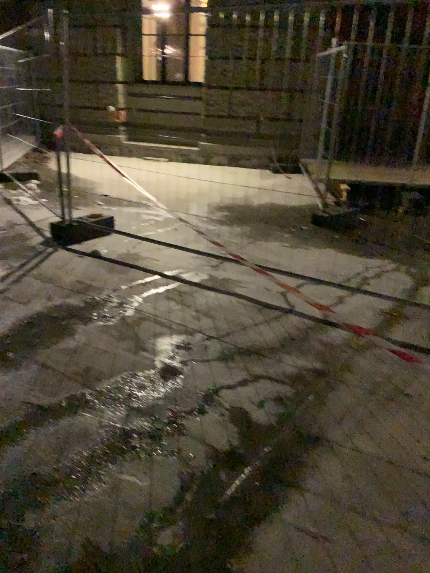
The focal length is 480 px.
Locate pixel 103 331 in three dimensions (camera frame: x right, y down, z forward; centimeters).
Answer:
(-68, 31, 292)

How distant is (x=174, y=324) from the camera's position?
10.0ft

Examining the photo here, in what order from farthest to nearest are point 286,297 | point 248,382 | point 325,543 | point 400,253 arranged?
point 400,253
point 286,297
point 248,382
point 325,543

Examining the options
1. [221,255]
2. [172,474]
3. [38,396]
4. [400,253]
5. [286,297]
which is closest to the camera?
[172,474]

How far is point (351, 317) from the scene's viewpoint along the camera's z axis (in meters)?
3.30

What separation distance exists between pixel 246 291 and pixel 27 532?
2.34 metres

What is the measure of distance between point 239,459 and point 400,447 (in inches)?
28.0

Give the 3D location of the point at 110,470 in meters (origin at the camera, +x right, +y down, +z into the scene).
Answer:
(-0.40, 0.73, 1.84)

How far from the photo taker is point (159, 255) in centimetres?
424

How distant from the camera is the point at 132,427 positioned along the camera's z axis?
209 cm

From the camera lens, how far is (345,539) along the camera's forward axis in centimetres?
160

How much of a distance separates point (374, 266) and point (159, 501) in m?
3.30

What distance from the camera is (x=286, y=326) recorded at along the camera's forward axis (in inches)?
123

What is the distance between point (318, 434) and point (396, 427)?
0.39 metres

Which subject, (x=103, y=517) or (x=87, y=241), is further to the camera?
(x=87, y=241)

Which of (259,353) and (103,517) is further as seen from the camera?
(259,353)

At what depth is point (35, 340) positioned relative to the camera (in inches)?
108

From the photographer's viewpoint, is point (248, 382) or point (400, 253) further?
point (400, 253)

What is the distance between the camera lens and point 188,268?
398 centimetres

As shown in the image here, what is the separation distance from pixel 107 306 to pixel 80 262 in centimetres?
95

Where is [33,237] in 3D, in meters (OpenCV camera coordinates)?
(-1.75, -0.42, 4.62)

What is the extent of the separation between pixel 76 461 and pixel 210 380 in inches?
32.4

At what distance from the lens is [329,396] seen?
2.40m
